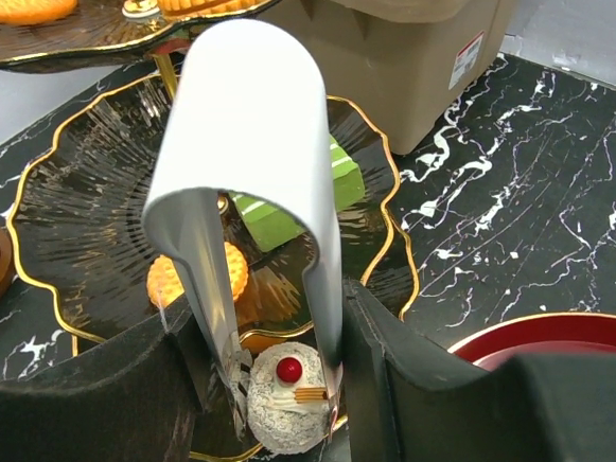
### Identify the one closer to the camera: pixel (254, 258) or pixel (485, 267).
It looks like pixel (254, 258) is nearer.

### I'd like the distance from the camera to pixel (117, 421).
It's roughly 6.1 centimetres from the lens.

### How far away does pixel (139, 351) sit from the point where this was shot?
It's 8.5 centimetres away.

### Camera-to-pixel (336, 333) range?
Looks like 10.9 centimetres.

